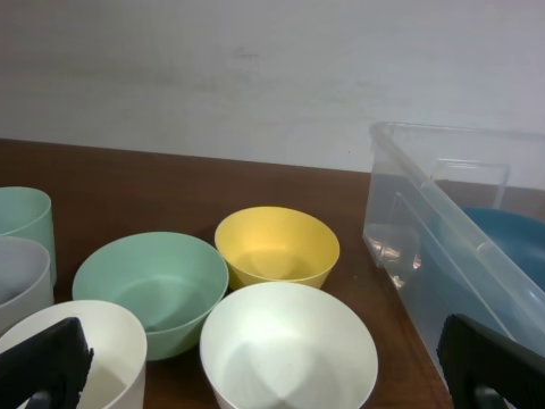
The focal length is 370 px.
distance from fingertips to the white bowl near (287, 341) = 8in.
